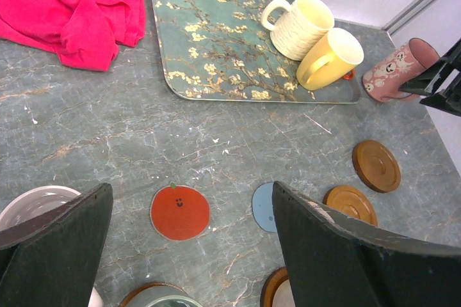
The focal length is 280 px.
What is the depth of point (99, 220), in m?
0.127
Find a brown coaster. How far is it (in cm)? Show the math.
Pixel: (374, 160)
Opposite edges: (361, 143), (392, 190)
Size in pixels = sqrt((392 - 361)^2 + (190 - 143)^2) = 56 px
Physical size: about 10.7 cm
Distance from the camera = focal length * physical size / size in pixels = 280 * 10.7 / 56 = 53.5 cm
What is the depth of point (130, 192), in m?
0.381
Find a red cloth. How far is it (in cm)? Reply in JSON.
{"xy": [72, 28], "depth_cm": 39.8}
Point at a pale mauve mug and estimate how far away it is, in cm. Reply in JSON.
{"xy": [415, 57], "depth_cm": 55.3}
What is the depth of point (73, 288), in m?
0.100
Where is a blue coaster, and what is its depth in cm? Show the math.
Pixel: (262, 204)
Opposite edges: (261, 185), (265, 230)
Size in pixels = sqrt((265 - 261)^2 + (230 - 185)^2) = 45 px
Physical size: about 7.0 cm
Distance from the camera = focal length * physical size / size in pixels = 280 * 7.0 / 45 = 43.6 cm
